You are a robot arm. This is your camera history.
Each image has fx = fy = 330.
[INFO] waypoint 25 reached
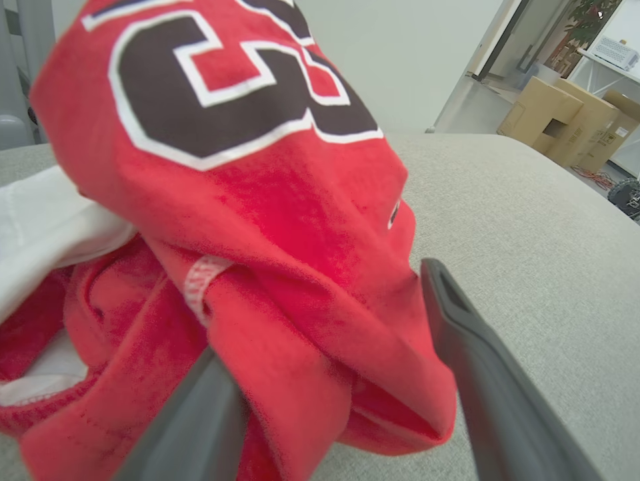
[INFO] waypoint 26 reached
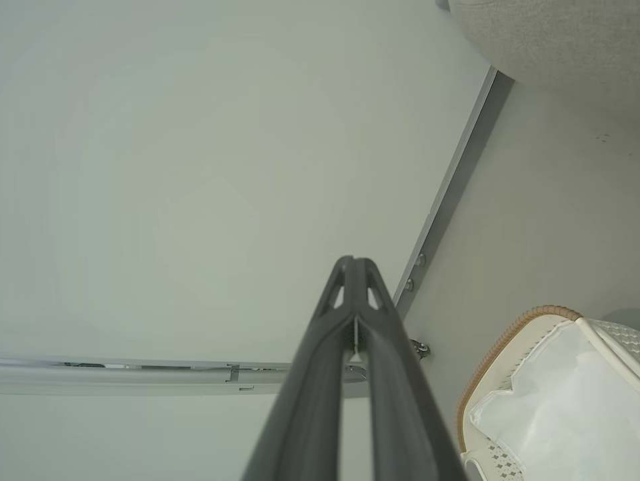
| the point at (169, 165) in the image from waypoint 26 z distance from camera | 663 millimeters |
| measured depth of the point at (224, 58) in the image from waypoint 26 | 572 millimeters |
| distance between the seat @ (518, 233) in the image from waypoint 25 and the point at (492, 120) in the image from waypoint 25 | 2675 millimeters |
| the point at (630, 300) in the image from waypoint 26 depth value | 399 millimeters |
